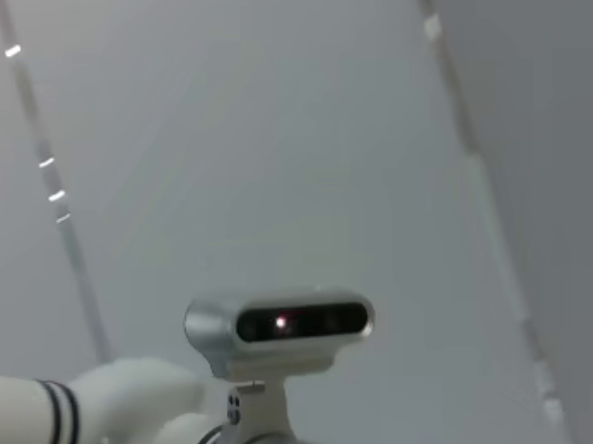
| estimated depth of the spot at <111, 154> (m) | 0.961 |
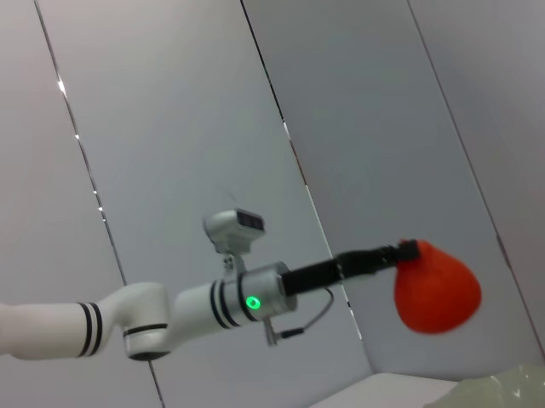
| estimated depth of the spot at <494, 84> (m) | 0.676 |
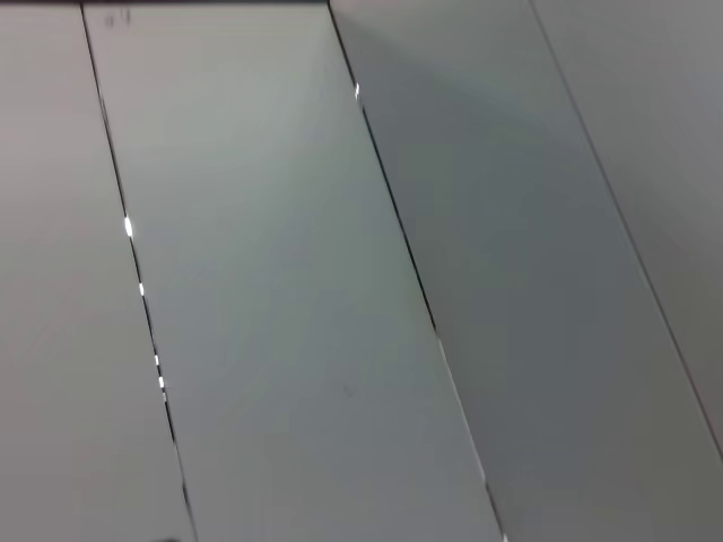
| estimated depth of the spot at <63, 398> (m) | 0.763 |
